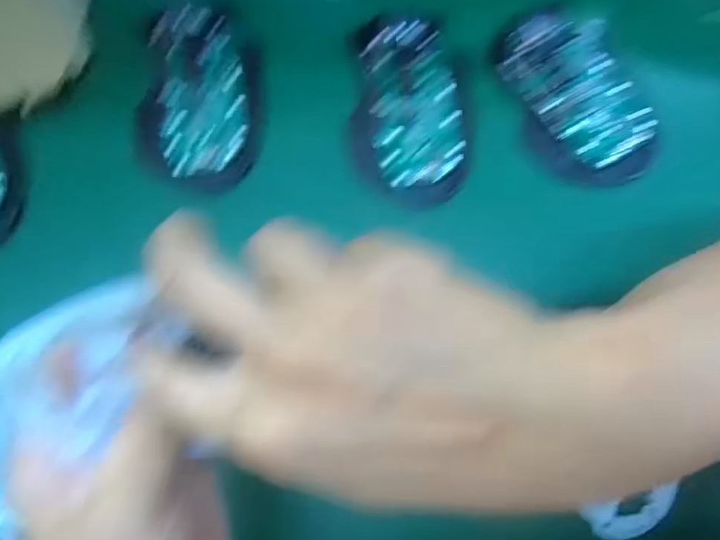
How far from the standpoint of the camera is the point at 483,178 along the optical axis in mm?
290

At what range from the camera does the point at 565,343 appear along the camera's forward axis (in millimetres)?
121

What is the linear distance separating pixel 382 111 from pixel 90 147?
0.17 metres

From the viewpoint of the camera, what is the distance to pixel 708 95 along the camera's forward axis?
28.2cm

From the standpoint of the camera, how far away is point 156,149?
306mm

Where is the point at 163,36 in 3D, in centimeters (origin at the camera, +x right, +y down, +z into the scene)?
(-11.6, -13.9, 31.2)

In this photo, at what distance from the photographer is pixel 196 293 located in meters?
0.14

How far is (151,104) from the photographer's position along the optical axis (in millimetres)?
311

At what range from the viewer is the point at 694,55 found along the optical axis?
29.1cm

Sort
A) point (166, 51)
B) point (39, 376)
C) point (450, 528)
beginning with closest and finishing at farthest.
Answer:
point (39, 376) < point (450, 528) < point (166, 51)

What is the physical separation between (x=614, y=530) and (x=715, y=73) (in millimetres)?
272

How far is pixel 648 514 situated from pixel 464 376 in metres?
0.19

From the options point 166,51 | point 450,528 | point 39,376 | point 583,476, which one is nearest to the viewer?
point 583,476

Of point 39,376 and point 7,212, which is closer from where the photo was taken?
point 39,376

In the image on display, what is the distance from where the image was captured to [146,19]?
316mm

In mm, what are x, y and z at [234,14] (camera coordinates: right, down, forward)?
(-75, -155, 314)

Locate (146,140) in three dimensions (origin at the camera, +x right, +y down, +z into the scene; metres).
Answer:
(-0.126, -0.077, 0.309)

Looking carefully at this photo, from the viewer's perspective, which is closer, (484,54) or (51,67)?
(484,54)

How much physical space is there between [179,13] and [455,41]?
166 mm

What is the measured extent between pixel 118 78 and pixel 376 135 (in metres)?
0.16

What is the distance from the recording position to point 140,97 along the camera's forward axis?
31.3 cm

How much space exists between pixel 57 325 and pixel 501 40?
275 mm

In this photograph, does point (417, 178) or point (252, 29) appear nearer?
point (417, 178)
